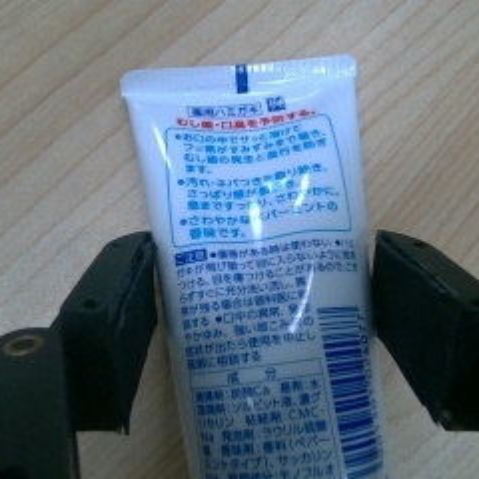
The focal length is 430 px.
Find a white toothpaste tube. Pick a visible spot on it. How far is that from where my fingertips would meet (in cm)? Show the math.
Where the fingertips would meet: pixel (254, 268), depth ≈ 11.4 cm
White toothpaste tube: pixel (254, 200), depth ≈ 9.8 cm
Ahead = object depth − fingertip depth = 9.8 − 11.4 = -1.6 cm
Right of the fingertips ≈ -0.1 cm
Down from the fingertips ≈ -1.6 cm
Straight-line distance = √(ahead² + right² + down²) = √((-1.6)² + (-0.1)² + (-1.6)²) = 2.3 cm
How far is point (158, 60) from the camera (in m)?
0.120
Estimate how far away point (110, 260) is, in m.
0.082
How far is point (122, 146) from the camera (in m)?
0.117
